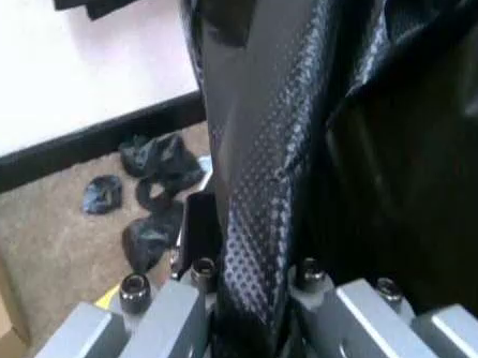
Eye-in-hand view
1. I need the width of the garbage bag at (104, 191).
Roughly 5.5 cm
